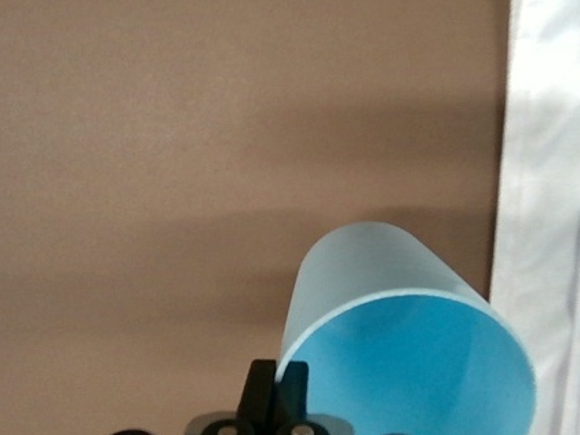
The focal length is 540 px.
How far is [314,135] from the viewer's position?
0.851 ft

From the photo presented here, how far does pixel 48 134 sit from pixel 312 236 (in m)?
0.14

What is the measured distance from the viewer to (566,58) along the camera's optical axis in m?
0.24

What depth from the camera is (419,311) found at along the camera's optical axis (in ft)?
0.72

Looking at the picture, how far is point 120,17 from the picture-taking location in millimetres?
254

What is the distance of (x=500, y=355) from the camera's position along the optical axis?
15.7 cm

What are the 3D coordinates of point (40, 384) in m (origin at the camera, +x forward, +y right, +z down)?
(0.287, -0.131, 0.088)

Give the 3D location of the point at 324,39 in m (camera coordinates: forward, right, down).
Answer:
(0.252, 0.016, -0.085)

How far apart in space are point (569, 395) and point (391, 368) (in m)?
0.13

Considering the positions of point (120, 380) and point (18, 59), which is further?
point (120, 380)

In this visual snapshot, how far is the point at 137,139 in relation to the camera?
10.37 inches

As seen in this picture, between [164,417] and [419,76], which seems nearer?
[419,76]

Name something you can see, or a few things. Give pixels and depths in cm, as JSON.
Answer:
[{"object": "cup", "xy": [404, 344], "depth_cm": 21.4}]

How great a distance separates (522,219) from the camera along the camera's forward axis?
26.0cm

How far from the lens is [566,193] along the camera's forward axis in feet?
0.84

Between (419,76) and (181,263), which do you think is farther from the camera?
(181,263)

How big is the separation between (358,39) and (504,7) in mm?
71

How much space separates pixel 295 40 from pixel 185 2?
0.181 ft
